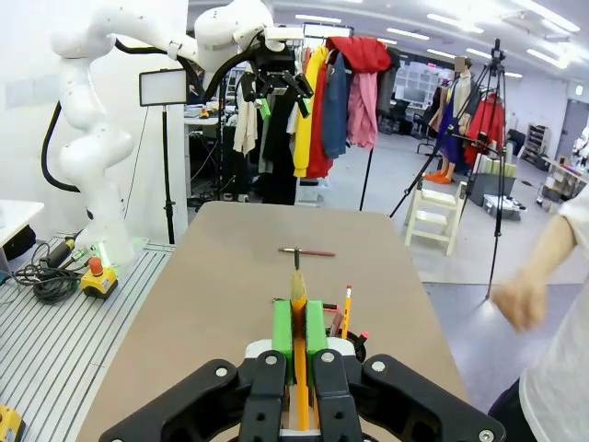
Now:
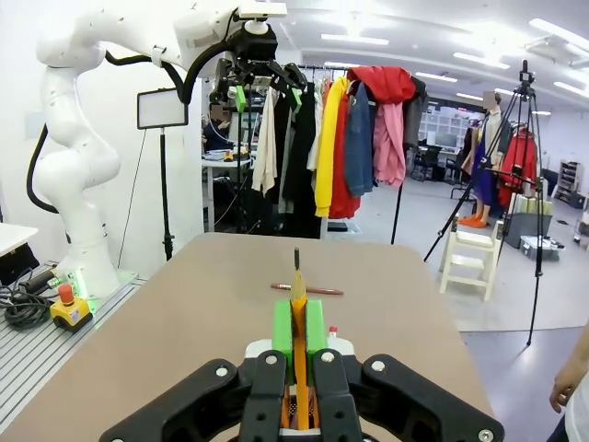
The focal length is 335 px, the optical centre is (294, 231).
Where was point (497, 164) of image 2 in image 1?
[464, 125]
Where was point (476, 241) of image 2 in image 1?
[440, 199]
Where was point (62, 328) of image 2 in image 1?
[92, 296]
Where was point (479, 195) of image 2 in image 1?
[445, 153]
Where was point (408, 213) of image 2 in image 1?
[375, 166]
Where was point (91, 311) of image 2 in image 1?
[117, 278]
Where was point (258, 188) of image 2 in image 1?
[239, 149]
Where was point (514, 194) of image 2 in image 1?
[480, 155]
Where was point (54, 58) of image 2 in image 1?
[72, 51]
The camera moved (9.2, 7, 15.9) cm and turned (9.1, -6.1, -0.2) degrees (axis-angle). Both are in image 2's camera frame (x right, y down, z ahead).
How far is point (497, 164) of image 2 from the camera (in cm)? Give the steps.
Match in image 1: (464, 125)
Lens distortion: too large to triangulate
Estimated depth ≈ 355.7 cm
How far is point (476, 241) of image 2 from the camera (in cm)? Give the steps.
Match in image 1: (440, 199)
Lens distortion: too large to triangulate
Estimated depth ≈ 230.2 cm
